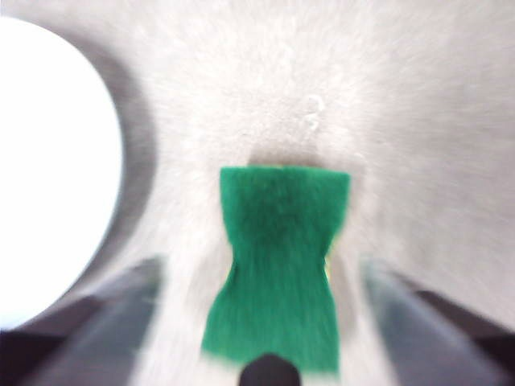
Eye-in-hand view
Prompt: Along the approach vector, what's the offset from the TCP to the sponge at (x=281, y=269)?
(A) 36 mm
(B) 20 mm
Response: A

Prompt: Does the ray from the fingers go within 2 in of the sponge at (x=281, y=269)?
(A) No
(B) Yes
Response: B

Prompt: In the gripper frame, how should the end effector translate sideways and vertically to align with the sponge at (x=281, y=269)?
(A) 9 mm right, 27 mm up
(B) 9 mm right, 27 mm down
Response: B

